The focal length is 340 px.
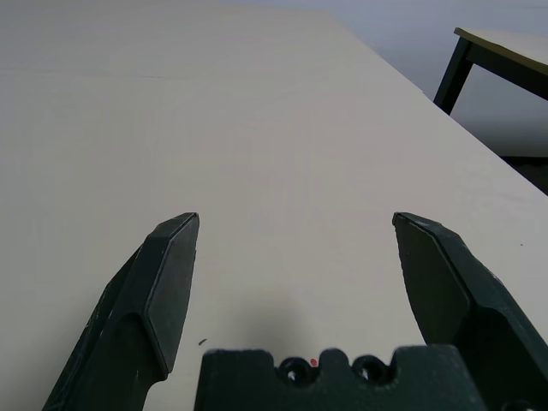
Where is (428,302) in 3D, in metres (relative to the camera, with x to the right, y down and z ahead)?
(0.048, 0.029, 0.098)

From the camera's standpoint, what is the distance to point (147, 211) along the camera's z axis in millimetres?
232

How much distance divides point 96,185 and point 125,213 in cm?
4.3

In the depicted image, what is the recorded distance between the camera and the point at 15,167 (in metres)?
0.260

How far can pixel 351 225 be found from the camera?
0.801ft

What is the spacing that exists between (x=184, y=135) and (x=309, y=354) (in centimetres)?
23.2

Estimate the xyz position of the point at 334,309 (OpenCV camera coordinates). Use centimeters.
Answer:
(3.8, 5.9, 18.7)

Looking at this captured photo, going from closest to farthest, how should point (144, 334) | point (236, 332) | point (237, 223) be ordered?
point (144, 334), point (236, 332), point (237, 223)

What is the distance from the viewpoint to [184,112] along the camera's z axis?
359 millimetres

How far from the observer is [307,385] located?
0.189 feet

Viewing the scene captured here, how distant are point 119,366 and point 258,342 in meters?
0.105

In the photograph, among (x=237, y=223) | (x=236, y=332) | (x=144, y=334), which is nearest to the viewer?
(x=144, y=334)

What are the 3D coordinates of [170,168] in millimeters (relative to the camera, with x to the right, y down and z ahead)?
(-79, -30, 276)

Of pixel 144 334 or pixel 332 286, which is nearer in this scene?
pixel 144 334

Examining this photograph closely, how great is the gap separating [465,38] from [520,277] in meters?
1.180

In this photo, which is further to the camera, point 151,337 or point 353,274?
point 353,274

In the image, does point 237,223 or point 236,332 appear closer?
point 236,332

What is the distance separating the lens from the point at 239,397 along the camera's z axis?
5.6cm

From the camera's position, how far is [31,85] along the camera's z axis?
1.245 feet

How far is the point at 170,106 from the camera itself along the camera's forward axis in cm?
36.7

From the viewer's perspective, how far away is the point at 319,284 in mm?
200

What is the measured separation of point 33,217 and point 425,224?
232 millimetres

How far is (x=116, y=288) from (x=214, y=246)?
13.3 cm
